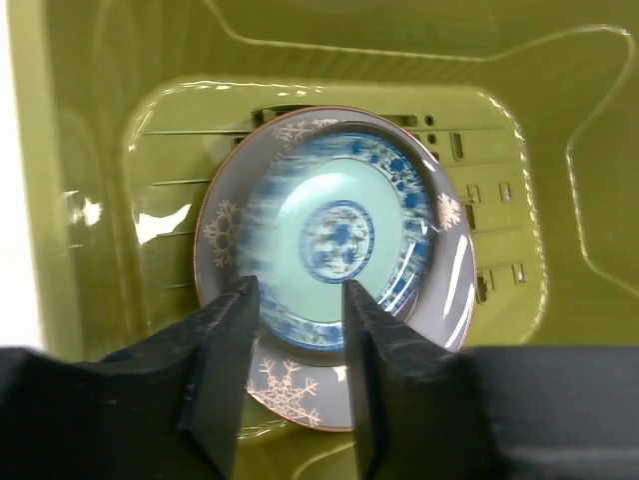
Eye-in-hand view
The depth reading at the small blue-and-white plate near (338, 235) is 26.5 cm.
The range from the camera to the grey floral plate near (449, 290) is 30.1 cm.
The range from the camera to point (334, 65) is 27.3 cm.
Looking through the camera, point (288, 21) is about 22.1 cm away.
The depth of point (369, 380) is 7.8 cm.
